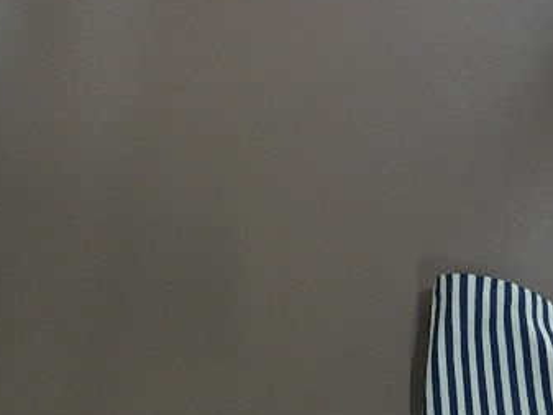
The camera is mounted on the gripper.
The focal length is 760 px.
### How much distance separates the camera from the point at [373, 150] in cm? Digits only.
34.9

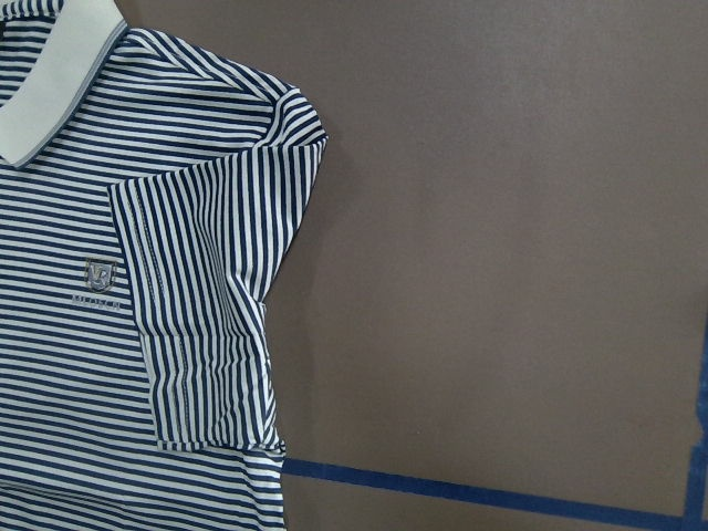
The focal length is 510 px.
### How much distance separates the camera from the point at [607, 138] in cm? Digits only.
29.1

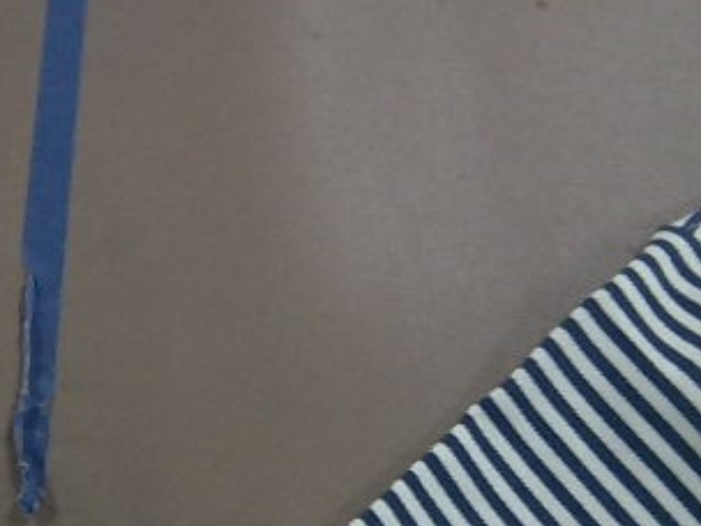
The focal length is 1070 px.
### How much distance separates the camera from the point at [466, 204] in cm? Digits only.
26.2

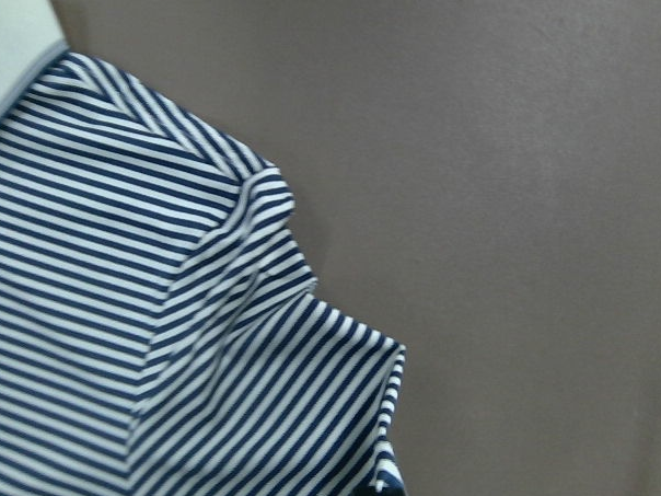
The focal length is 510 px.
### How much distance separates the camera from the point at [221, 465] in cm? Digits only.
20.5

